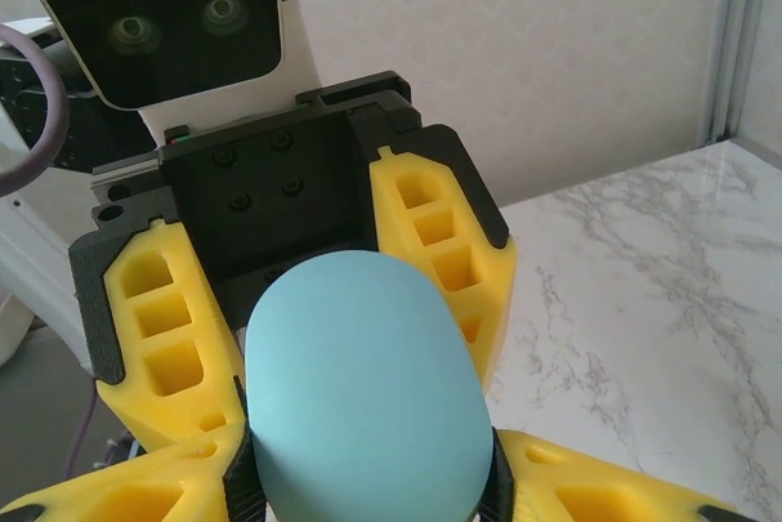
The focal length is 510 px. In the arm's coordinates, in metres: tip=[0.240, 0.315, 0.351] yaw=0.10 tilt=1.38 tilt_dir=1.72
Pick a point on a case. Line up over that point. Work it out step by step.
Case: pixel (363, 410)
Where the gripper would land: (377, 446)
Error right in the image ~ 0.002 m
Error up in the image ~ -0.001 m
Image right, in the arm's axes = (cos(yaw), sin(yaw)) = (cos(0.10), sin(0.10)) = (0.995, 0.100)
Image up, in the arm's axes = (-sin(yaw), cos(yaw)) = (-0.100, 0.995)
Move = error right * image right + error up * image up = 0.002 * (0.995, 0.100) + (-0.001) * (-0.100, 0.995) = (0.002, -0.001) m
New position = tip + move = (0.240, 0.315) + (0.002, -0.001) = (0.242, 0.314) m
Length of the move = sqrt(0.002**2 + (-0.001)**2) = 0.002 m
Lined up before moving (within 0.02 m)? 0.002 < 0.02, so yes
